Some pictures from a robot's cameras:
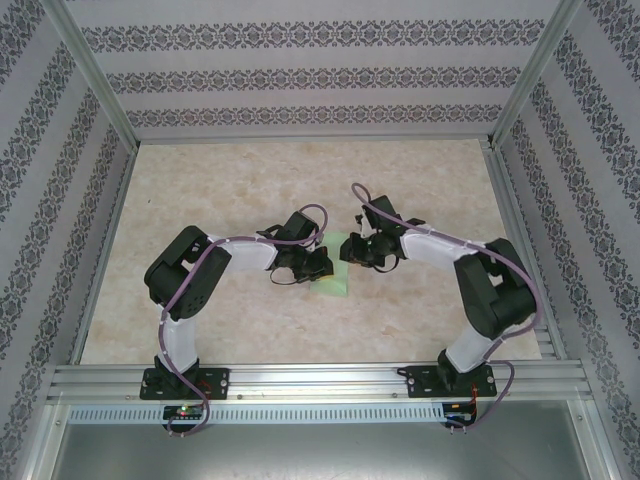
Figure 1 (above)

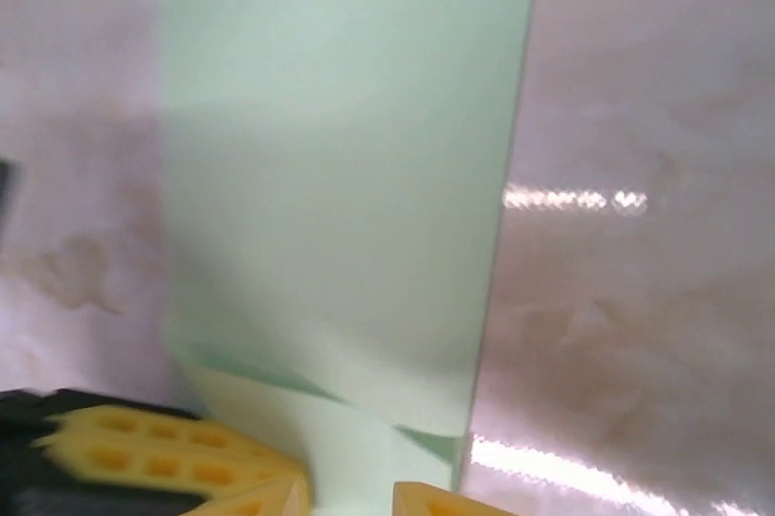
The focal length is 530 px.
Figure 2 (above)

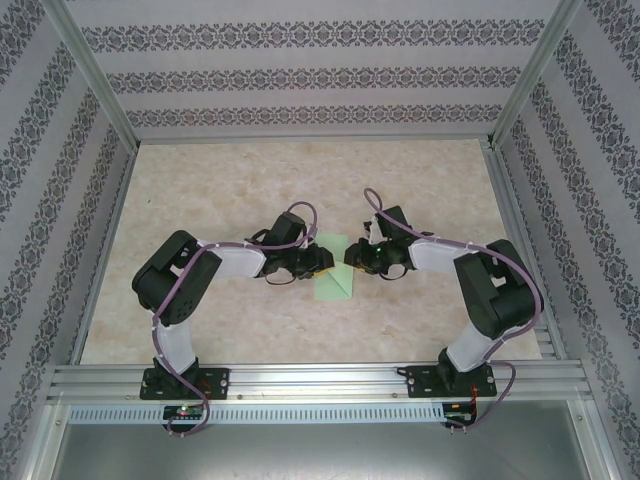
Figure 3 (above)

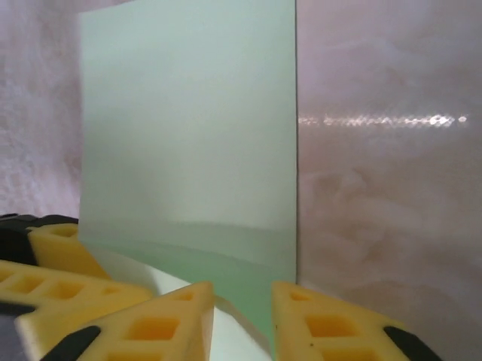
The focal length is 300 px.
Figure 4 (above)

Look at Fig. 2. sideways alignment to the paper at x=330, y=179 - Left 0.003 m.
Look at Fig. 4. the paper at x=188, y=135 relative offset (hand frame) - Left 0.022 m / up 0.037 m / forward 0.050 m.
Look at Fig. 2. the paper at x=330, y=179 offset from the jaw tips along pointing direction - 0.048 m.
